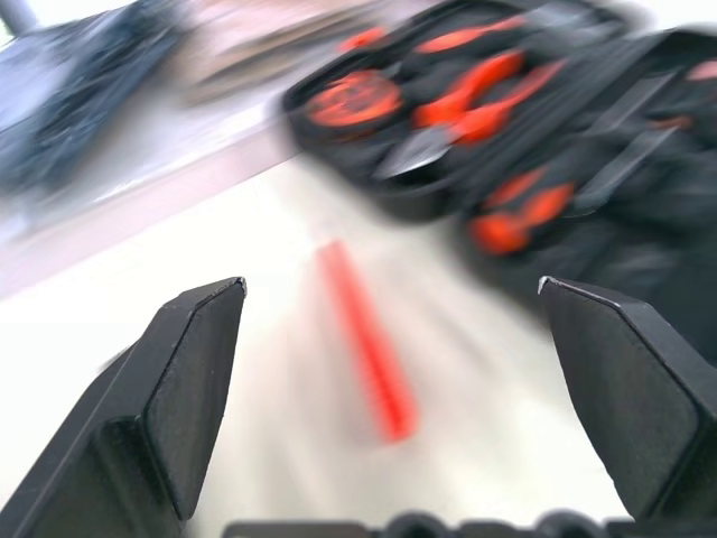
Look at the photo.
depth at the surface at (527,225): 20.5 centimeters.
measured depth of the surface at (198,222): 27.3 centimeters.
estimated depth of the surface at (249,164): 29.8 centimeters.
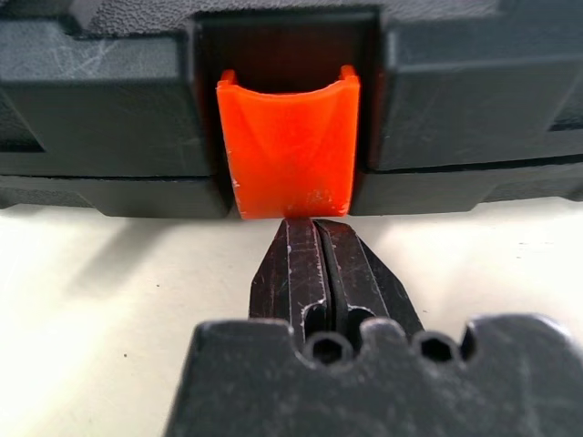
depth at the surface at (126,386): 9.0 centimeters.
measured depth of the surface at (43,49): 6.0 centimeters.
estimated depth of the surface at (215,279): 10.3 centimeters.
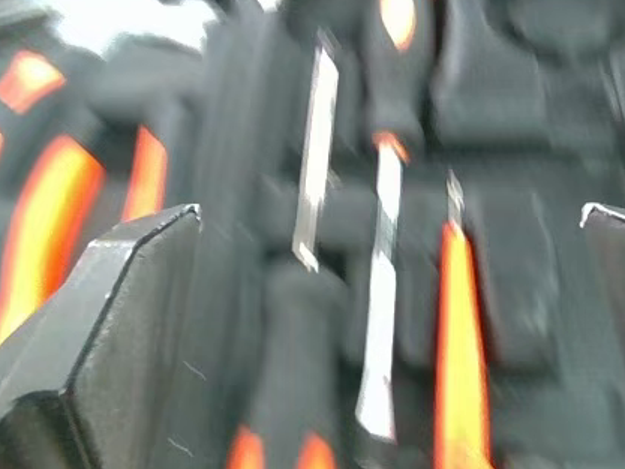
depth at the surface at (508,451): 14.3 centimeters.
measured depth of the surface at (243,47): 21.0 centimeters.
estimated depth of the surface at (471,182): 17.7 centimeters.
